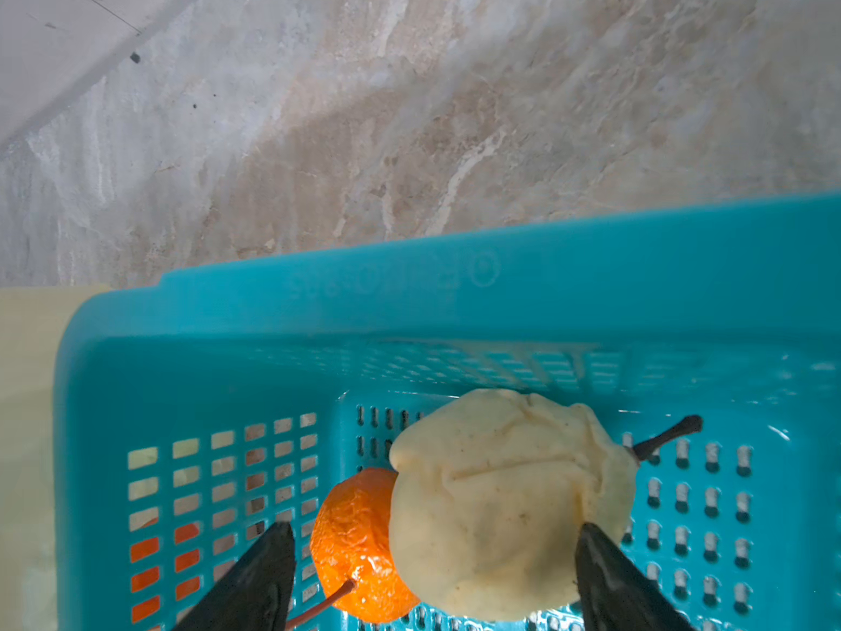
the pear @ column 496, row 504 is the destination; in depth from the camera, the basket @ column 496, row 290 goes farther
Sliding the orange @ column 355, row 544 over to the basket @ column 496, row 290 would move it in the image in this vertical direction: up.
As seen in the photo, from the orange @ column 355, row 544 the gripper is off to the right.
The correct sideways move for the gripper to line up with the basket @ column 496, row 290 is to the right.
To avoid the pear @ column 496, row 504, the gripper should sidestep left.
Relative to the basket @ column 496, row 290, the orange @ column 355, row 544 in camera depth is farther.
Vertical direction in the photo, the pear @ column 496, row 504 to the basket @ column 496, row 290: up.
